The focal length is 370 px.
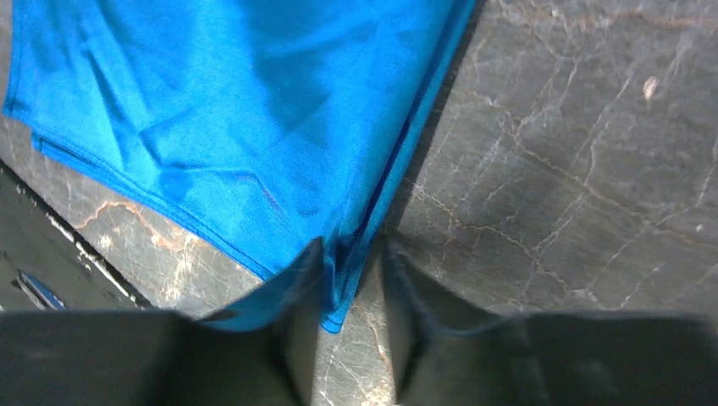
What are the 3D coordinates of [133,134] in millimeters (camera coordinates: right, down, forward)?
(-120, -38, 195)

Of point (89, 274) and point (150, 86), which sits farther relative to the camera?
point (89, 274)

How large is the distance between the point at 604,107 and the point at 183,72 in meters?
0.173

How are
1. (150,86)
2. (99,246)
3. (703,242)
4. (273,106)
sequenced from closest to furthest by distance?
(703,242) < (273,106) < (150,86) < (99,246)

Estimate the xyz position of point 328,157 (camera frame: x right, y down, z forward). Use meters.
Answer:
(-0.012, -0.019, 0.150)

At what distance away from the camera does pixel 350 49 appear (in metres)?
0.139

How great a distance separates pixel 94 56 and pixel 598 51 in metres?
0.234

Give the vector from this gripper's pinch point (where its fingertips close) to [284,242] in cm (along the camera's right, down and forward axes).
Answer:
(-3.2, 0.1, 1.9)

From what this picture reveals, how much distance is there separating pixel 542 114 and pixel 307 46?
9.1 centimetres

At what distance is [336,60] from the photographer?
0.463 feet

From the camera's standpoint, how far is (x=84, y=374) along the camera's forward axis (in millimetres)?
31

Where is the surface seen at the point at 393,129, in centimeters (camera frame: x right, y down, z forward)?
(1.3, -2.8, 13.6)

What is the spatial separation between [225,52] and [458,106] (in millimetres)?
103

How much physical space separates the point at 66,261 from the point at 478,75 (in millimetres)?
287

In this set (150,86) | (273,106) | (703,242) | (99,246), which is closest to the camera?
(703,242)

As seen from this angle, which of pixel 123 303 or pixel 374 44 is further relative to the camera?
pixel 123 303

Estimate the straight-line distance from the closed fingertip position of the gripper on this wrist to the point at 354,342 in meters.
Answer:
0.052

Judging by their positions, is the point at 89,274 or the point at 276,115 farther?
the point at 89,274

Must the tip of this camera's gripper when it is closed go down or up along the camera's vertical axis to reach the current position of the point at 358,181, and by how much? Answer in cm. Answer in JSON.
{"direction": "up", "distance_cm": 2.6}

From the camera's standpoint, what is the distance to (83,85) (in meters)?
0.203

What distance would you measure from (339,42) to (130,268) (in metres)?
0.189

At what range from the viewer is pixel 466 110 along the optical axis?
0.130 metres

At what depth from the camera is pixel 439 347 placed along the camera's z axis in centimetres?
4.6

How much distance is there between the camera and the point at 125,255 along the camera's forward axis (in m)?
0.225

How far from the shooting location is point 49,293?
26.6cm

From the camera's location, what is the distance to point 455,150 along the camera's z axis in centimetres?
13.5

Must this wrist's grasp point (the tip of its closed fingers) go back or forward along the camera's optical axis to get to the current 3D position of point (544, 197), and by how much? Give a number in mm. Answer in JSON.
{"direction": "back", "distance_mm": 23}
